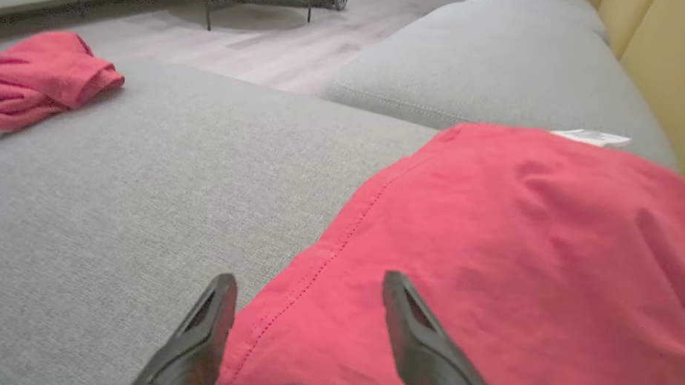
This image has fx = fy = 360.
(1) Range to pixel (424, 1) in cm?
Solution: around 341.5cm
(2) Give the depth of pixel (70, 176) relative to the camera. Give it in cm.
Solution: around 24.7cm
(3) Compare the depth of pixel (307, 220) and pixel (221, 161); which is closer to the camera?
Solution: pixel (307, 220)
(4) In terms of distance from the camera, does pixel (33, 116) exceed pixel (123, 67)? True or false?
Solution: false
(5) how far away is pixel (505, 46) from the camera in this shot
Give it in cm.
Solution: around 78.4cm
